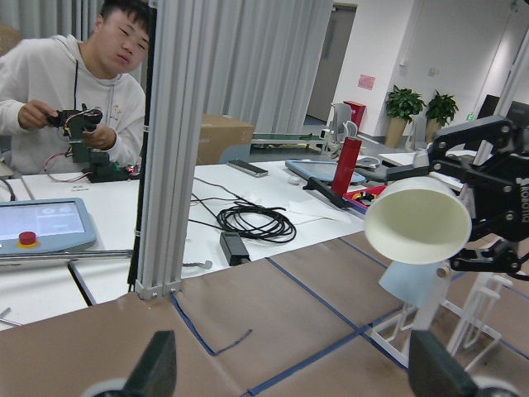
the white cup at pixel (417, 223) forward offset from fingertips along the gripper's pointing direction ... 21.9 centimeters.
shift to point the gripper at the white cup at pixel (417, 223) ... 13.4 centimeters to the right and 1.0 centimeters up.
